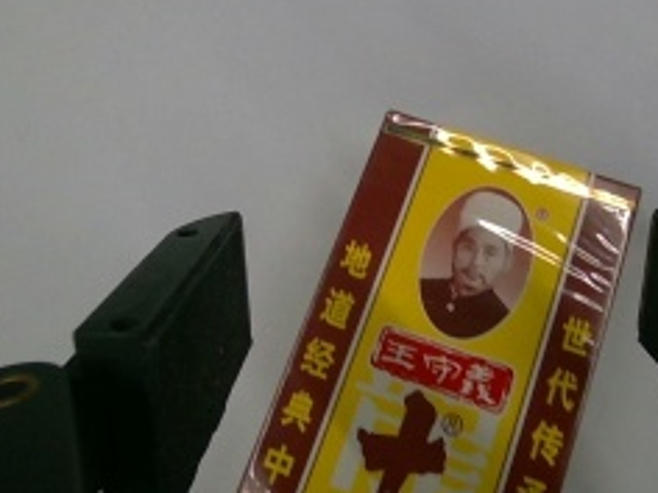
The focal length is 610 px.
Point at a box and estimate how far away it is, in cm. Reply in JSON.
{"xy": [419, 435], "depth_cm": 11.7}
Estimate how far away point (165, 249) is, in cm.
8.5
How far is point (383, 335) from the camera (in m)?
0.122
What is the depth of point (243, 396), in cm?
14.5
